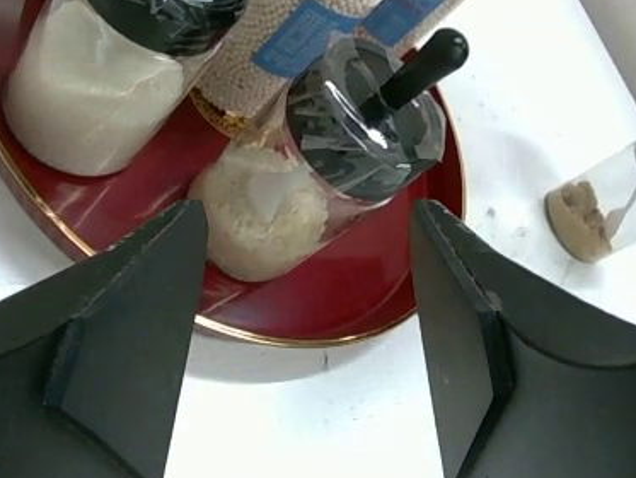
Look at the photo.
**Question:** Relative to the TCP, is the tray seen at <357, 272> off to the right?
**Answer:** yes

**Question:** The tray seen at <357, 272>: how far in front of the fingers, along the direction the hand points in centimetres? Leave out the unit.
**Answer:** 8.9

